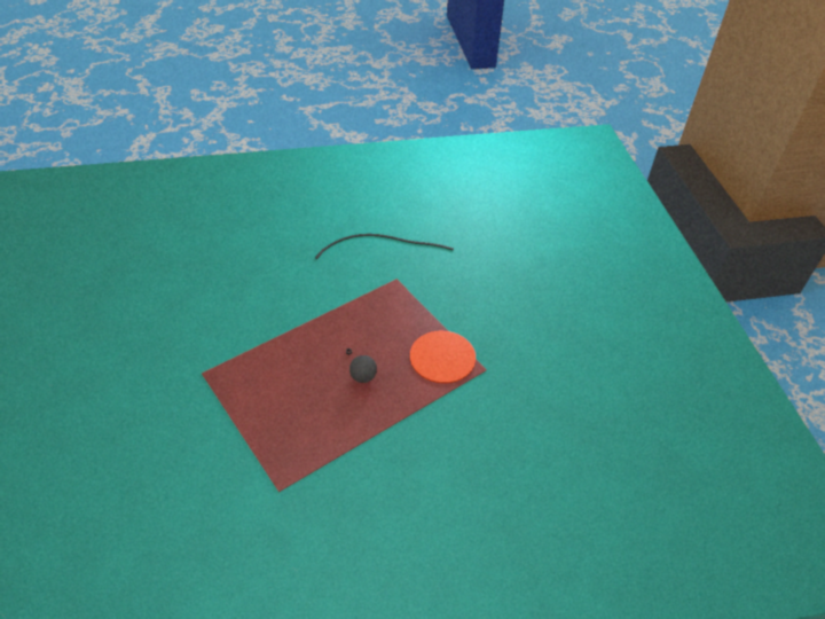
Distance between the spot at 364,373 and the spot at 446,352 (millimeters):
146
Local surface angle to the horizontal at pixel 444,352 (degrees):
0
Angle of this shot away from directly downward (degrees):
43
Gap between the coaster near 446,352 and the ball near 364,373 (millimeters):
60
